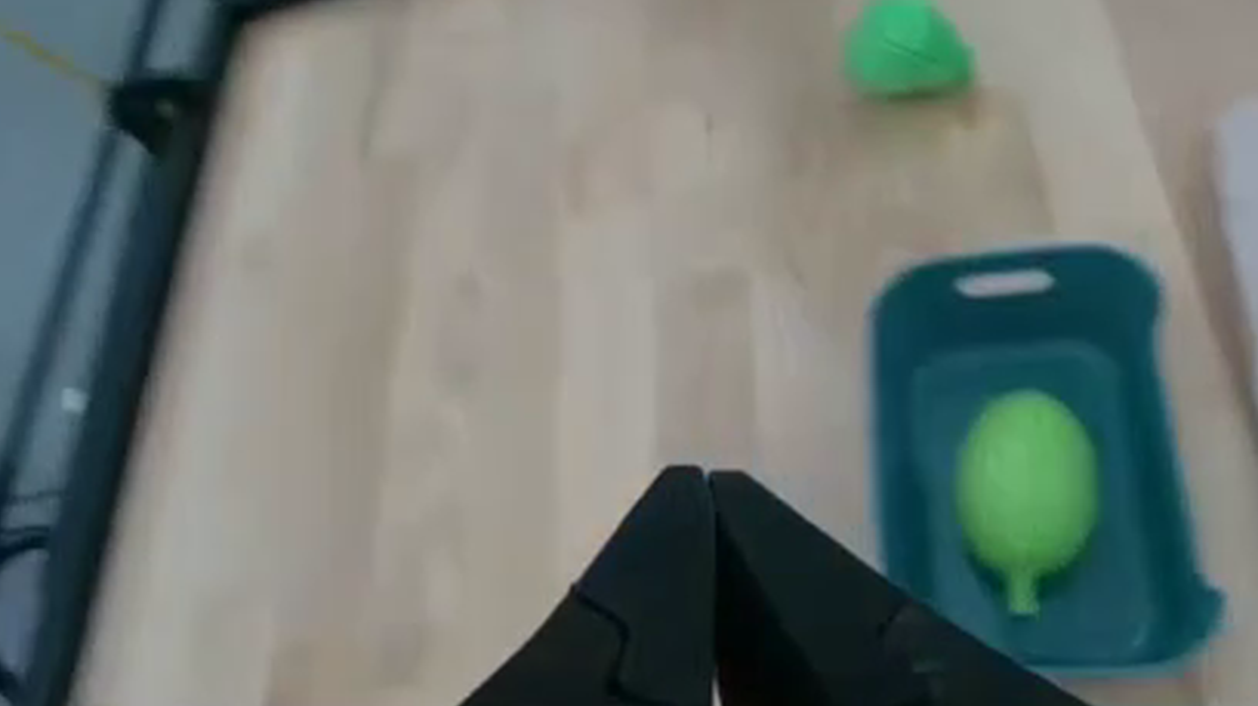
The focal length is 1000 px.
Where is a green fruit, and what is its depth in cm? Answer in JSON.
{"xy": [1031, 451], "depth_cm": 35.1}
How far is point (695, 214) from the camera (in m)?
0.508
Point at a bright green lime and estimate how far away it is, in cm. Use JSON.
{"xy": [908, 57], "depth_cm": 47.2}
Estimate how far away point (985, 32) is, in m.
0.504
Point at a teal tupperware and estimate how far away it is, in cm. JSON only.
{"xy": [1009, 322], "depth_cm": 40.6}
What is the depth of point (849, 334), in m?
0.449
